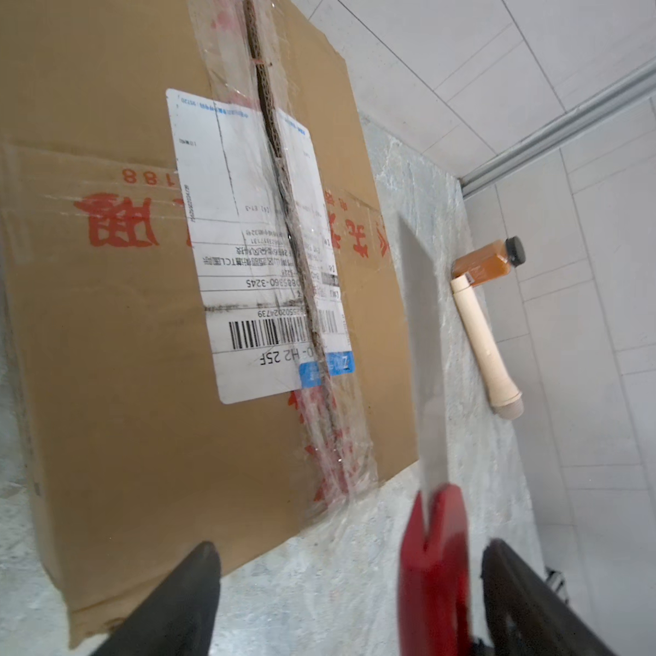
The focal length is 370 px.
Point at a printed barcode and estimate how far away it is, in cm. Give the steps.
Position in the image: (253, 333)
Endpoints: (230, 336), (306, 329)
Size in pixels = sqrt((306 - 230)**2 + (336 - 329)**2) = 76 px
True size ~ 3.5 cm
Distance from the camera = focal length * true size / size in pixels = 370 * 3.5 / 76 = 17.0 cm
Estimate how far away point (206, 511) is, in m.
0.14
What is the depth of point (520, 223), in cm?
72.4
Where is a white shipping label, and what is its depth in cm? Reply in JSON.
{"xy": [238, 233], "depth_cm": 16.4}
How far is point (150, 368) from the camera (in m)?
0.13
